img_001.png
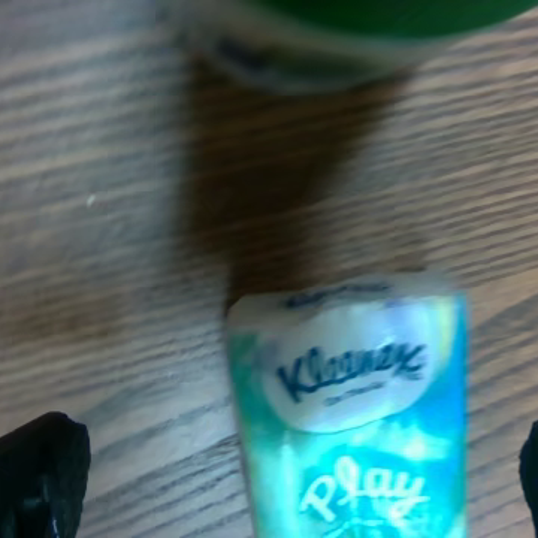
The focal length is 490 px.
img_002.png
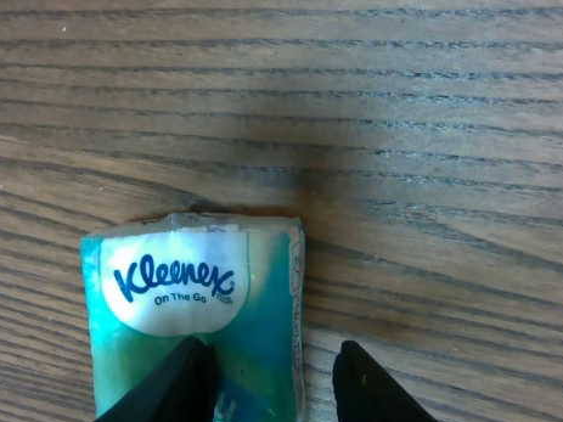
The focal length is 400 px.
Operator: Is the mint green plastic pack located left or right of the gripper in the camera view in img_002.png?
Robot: left
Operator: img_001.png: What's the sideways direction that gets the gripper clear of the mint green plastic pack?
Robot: left
